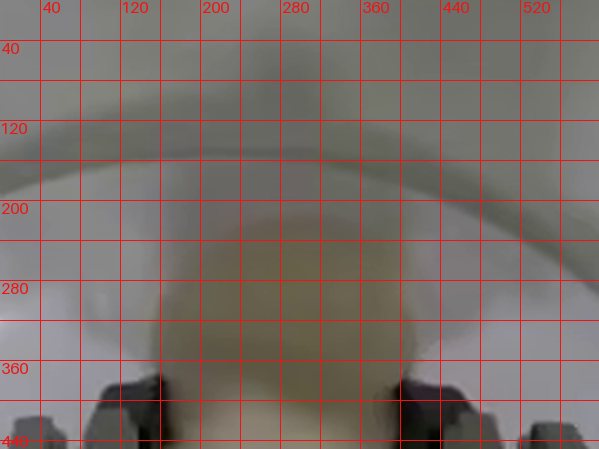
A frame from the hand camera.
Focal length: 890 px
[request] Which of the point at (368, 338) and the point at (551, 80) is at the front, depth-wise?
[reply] the point at (368, 338)
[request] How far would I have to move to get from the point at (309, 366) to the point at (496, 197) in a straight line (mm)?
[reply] 81 millimeters
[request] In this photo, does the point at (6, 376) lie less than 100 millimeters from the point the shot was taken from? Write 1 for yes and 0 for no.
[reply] 0
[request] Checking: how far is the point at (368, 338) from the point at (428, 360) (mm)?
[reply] 28 millimeters
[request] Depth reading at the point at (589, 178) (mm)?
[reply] 271 millimeters
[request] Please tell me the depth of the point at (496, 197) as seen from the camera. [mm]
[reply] 268 millimeters
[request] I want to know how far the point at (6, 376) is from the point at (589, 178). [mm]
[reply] 177 millimeters
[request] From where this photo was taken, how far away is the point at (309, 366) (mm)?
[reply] 229 millimeters
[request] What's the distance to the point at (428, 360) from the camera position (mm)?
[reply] 252 millimeters
